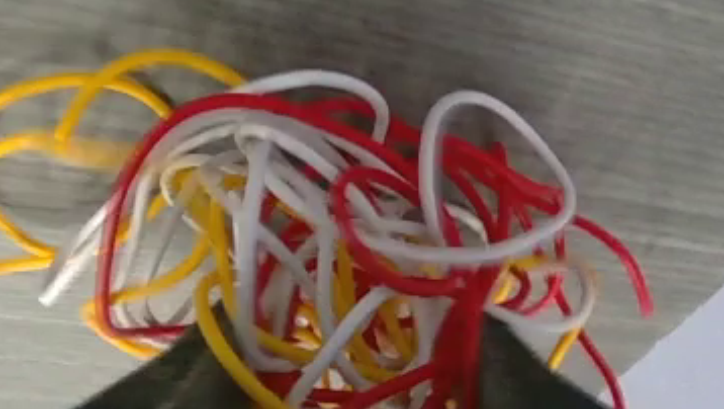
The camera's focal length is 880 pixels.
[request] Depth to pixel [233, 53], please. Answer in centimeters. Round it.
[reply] It's about 13 cm away.
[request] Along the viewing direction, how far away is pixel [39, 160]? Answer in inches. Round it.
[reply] The camera is 6 in from pixel [39, 160].
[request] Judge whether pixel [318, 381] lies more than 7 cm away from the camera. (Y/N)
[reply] Y
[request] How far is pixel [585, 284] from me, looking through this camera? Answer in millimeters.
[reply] Looks like 174 mm.
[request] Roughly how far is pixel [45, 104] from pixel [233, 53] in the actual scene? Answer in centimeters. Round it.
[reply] ~3 cm
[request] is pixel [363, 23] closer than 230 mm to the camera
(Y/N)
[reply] Y
